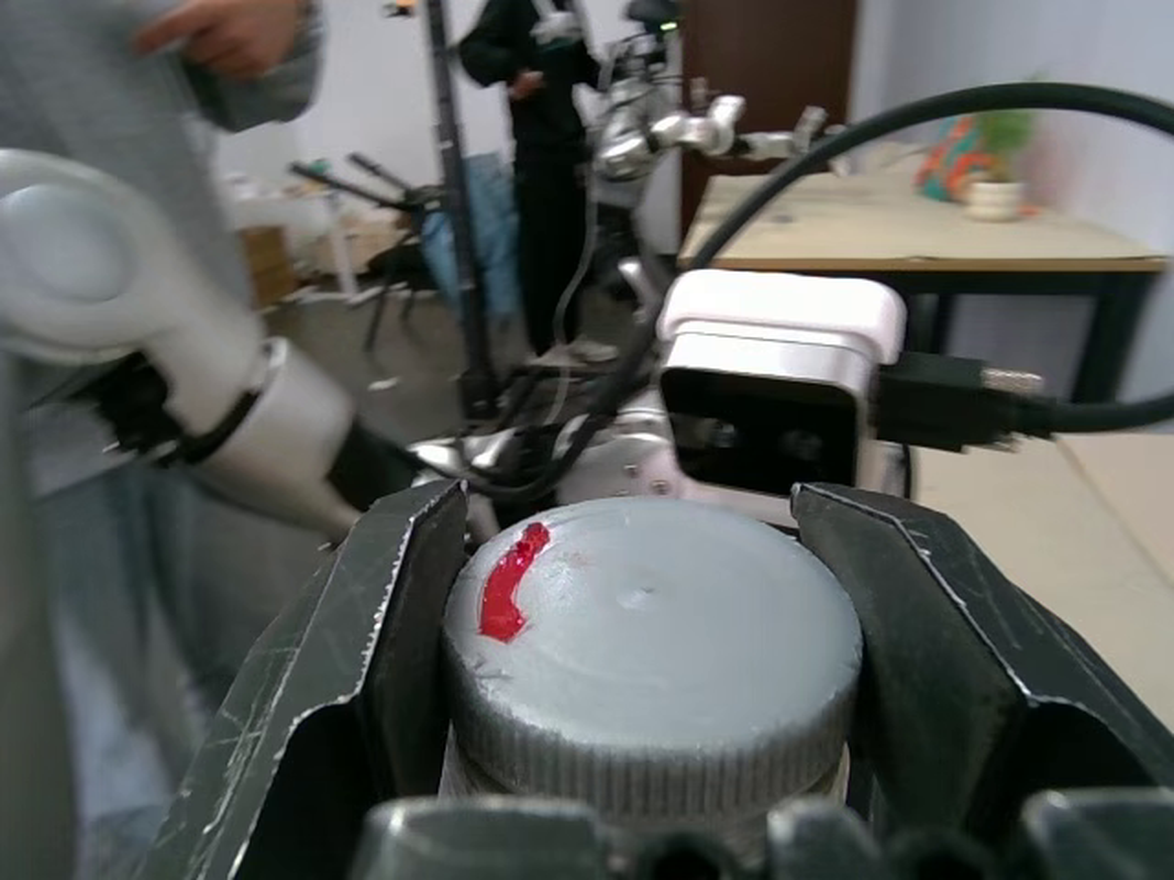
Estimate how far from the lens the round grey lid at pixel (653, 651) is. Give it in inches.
2.9 inches.
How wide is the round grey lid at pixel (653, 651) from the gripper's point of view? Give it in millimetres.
Maybe 42 millimetres.
